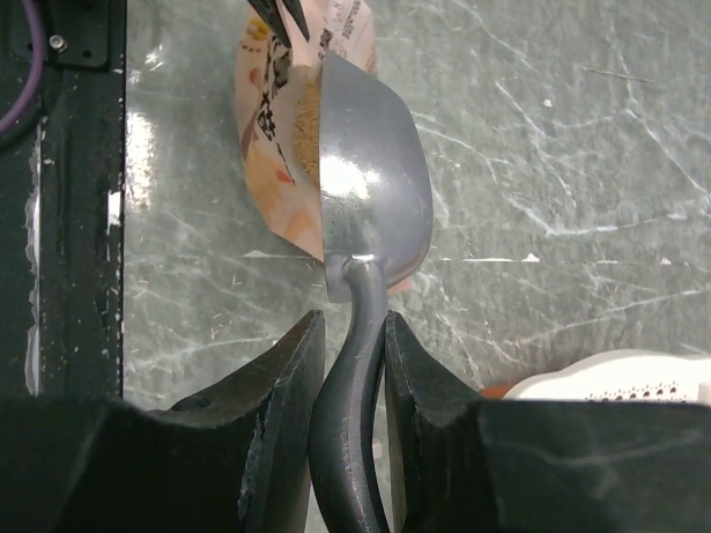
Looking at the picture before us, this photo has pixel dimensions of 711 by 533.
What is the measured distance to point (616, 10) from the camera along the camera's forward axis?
20.74 inches

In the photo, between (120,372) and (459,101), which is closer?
(120,372)

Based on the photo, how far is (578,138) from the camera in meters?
0.519

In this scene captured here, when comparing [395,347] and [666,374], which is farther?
[666,374]

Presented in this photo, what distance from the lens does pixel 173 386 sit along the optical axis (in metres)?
0.419

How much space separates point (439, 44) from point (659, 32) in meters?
0.301

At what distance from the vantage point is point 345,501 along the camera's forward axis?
0.098 m

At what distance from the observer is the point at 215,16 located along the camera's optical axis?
419 millimetres

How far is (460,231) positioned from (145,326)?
0.324 m

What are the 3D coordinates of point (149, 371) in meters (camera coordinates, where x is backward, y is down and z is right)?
(-0.414, 0.095, -0.185)

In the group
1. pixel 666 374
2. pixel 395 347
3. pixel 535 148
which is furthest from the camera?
pixel 535 148

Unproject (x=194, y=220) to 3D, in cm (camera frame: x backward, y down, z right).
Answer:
(-42.0, -4.2, -14.7)

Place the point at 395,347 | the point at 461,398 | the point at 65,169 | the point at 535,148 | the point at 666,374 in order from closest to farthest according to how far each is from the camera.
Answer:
the point at 461,398 < the point at 395,347 < the point at 65,169 < the point at 666,374 < the point at 535,148

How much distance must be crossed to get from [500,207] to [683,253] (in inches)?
10.79

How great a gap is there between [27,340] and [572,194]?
0.564m

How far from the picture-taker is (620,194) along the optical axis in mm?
536

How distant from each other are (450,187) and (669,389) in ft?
0.952

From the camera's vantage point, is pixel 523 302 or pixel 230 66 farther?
pixel 523 302

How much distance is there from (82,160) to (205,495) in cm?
41.9

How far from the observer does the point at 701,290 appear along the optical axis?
0.573 m

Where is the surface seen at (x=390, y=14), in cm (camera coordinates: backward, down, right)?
(-45.9, -25.7, 3.6)

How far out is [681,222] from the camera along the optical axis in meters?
0.561

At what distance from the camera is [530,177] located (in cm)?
50.4
